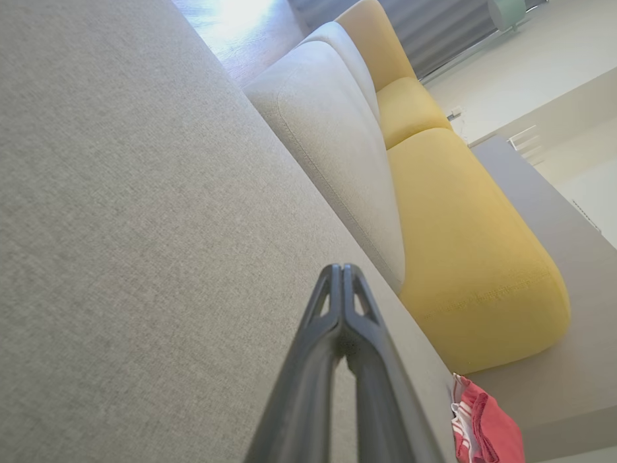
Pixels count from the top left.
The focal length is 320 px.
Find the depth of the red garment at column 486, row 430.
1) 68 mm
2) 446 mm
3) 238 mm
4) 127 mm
2
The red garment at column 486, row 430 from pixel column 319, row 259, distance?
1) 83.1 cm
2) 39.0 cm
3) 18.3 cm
2
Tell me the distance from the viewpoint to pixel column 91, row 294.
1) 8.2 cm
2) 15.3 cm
2
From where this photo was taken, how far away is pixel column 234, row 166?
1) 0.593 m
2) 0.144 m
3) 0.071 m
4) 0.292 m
4
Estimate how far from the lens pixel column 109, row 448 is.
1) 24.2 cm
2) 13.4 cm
2
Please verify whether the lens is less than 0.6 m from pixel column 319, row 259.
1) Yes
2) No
1
